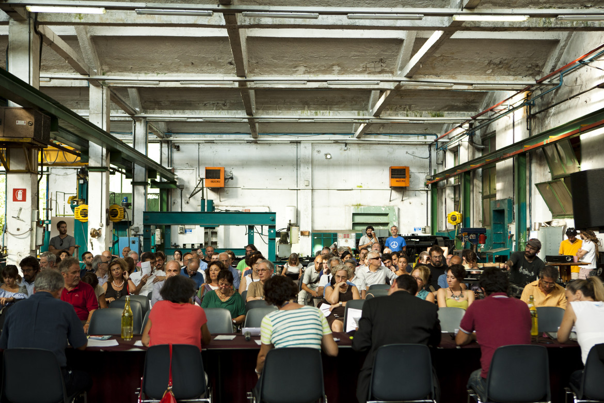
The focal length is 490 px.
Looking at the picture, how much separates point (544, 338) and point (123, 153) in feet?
30.2

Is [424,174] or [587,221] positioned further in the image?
[424,174]

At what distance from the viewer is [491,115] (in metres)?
13.4

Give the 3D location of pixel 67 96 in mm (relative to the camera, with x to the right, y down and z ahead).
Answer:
(-6228, -2775, 12969)

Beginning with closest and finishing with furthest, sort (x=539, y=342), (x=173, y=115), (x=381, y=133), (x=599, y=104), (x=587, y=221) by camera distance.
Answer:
(x=539, y=342) → (x=587, y=221) → (x=599, y=104) → (x=173, y=115) → (x=381, y=133)

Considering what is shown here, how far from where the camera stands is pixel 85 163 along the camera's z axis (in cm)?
1242

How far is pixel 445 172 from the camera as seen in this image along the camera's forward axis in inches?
608

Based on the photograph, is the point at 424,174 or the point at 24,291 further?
the point at 424,174

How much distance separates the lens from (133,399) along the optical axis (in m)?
3.89

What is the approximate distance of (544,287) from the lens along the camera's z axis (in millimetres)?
4871

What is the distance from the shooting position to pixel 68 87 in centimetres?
1203

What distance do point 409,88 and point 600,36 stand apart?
356 cm

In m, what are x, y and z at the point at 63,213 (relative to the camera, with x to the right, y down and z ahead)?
(-8.29, 0.40, 17.00)

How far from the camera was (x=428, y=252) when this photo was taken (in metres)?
7.41

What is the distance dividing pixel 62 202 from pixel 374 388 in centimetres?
1663

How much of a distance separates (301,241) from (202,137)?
4.87 meters

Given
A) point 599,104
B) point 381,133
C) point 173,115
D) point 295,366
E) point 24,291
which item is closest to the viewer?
point 295,366

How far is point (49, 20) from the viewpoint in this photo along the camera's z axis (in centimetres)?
745

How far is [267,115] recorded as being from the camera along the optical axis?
44.4 feet

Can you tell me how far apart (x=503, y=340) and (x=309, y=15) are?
5.36m

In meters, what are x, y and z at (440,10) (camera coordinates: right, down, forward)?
(1.99, -2.74, 7.01)

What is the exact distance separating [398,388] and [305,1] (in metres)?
6.66

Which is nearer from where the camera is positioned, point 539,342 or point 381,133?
point 539,342
